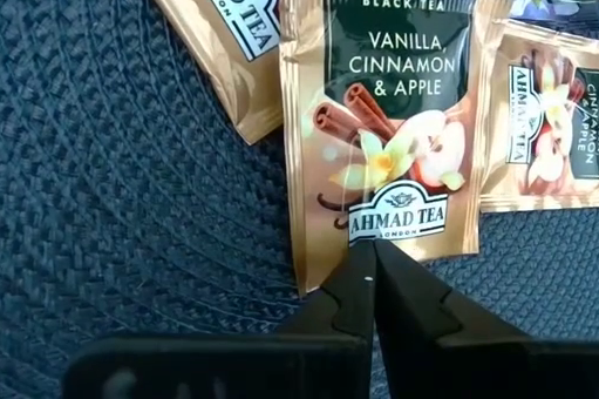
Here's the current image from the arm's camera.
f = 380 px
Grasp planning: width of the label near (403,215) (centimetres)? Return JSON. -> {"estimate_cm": 1.6}
